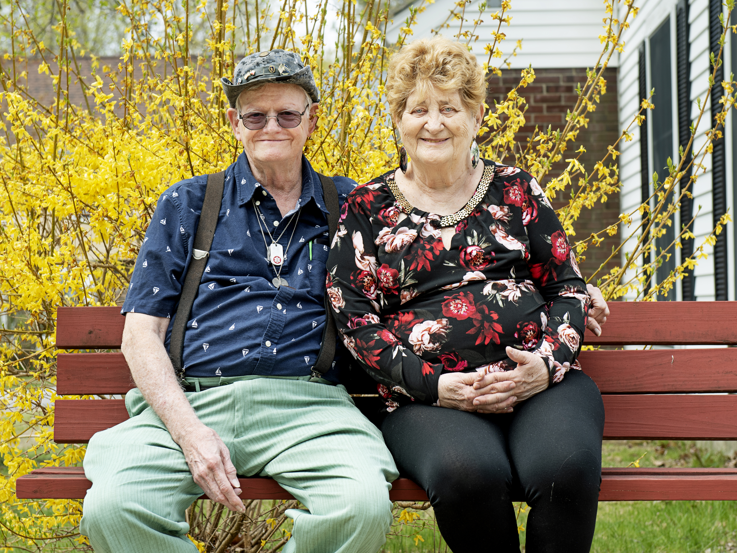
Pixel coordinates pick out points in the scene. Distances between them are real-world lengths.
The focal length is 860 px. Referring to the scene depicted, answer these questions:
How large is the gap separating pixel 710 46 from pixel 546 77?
8.13 feet

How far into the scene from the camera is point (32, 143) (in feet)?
10.7

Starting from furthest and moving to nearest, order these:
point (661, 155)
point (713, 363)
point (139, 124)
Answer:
point (661, 155) > point (139, 124) > point (713, 363)

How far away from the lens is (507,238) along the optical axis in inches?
98.6

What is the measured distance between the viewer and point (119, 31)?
1874 cm

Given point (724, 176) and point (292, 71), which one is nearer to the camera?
point (292, 71)

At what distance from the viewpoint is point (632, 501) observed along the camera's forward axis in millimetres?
4255

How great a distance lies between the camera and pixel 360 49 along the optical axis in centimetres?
343

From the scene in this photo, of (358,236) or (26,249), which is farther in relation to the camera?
(26,249)

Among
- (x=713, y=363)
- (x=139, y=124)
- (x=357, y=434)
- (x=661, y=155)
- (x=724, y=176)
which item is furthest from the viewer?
(x=661, y=155)

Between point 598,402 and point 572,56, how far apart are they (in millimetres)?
6405

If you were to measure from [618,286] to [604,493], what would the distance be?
1.39 m

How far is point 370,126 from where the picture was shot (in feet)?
11.4

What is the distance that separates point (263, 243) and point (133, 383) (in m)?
0.63

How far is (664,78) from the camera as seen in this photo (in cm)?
705

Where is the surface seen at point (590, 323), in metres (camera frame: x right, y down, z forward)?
(0.69, 0.15, 2.65)

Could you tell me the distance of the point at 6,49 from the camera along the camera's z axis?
20.0ft

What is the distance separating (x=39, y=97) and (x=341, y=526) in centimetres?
822

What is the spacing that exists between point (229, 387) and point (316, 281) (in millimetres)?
421

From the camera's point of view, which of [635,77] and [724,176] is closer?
[724,176]

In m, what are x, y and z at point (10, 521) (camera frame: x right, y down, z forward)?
(-1.35, 0.92, 3.25)

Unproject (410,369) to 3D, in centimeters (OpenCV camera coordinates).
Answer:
(12, 25, 234)

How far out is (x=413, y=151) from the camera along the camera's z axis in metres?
2.52
